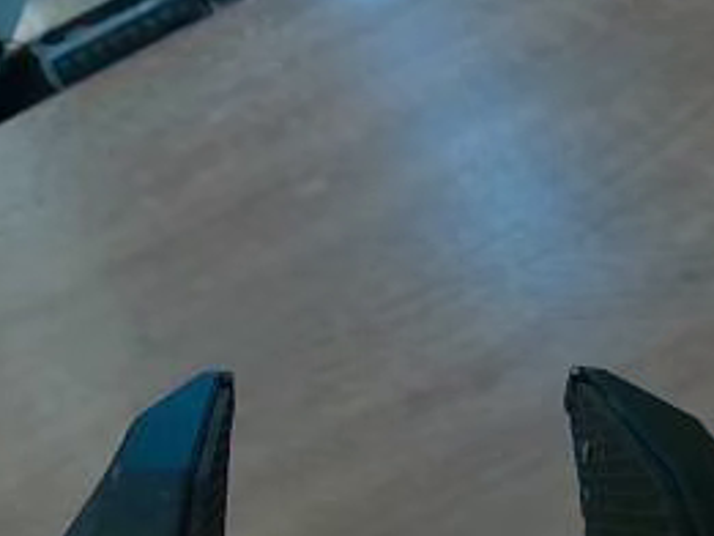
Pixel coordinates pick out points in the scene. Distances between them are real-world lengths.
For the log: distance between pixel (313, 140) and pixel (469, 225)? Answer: Approx. 10.2 cm.
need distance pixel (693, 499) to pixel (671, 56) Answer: Approx. 27.5 cm.
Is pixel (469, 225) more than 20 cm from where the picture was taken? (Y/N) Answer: Y.
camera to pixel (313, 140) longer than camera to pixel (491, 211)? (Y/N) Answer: Y.
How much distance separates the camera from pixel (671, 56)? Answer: Approx. 33.6 cm.
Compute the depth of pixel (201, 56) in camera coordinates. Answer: Approx. 50.9 cm.
